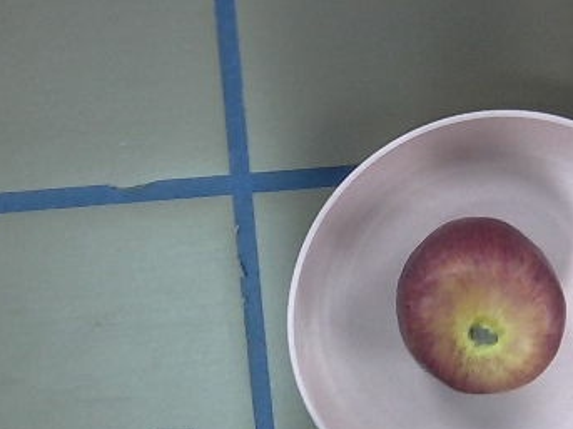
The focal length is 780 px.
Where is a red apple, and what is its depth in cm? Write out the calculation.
Location: (480, 294)
Endpoints: (419, 245), (544, 370)
Apparent span = sqrt((544 - 419)^2 + (370 - 245)^2) = 177 px
True span ≈ 7.5 cm
Depth = focal length * true span / apparent span = 780 * 7.5 / 177 = 33.1 cm
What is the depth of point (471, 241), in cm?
33.1
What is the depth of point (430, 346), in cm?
32.6
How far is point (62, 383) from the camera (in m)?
0.401
